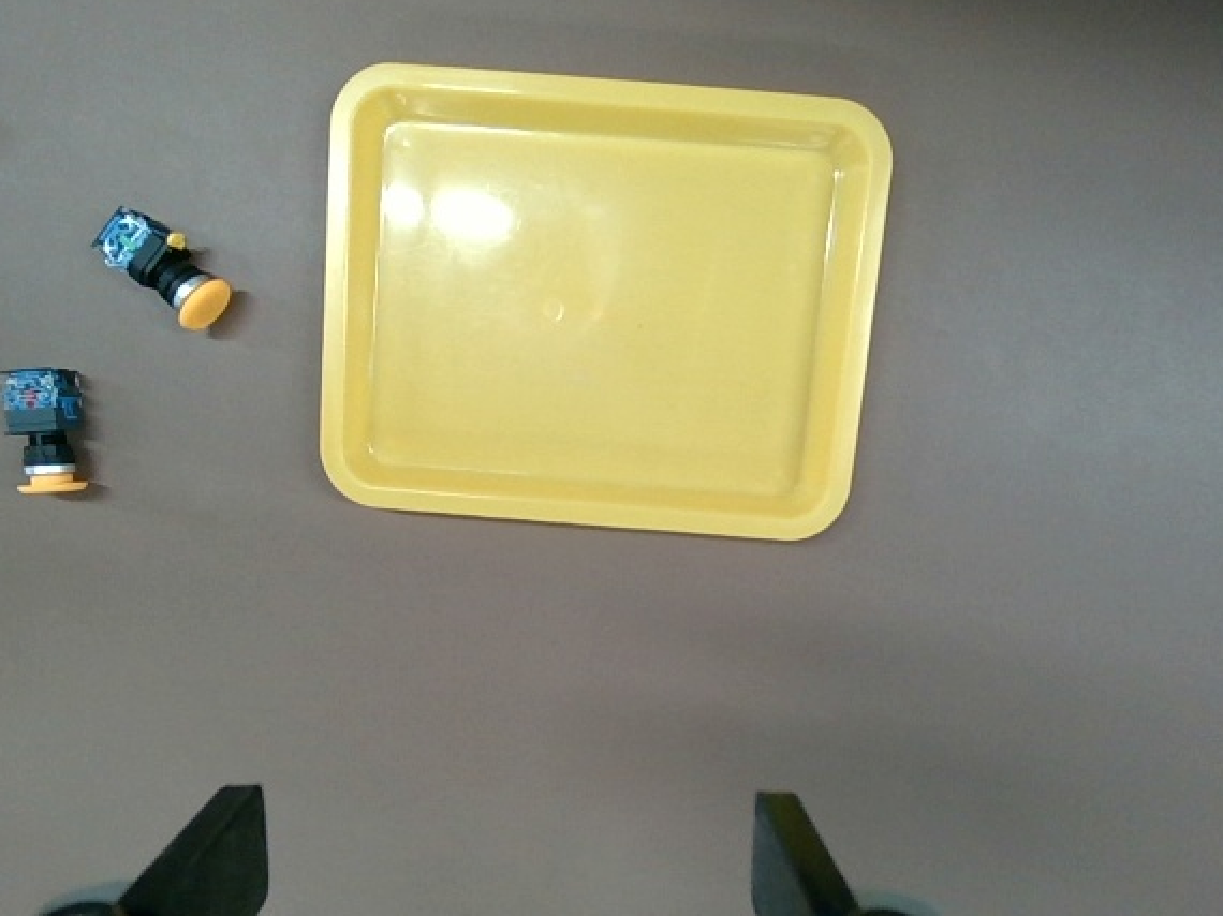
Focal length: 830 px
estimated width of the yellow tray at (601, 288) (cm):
33.4
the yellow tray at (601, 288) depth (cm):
53.1
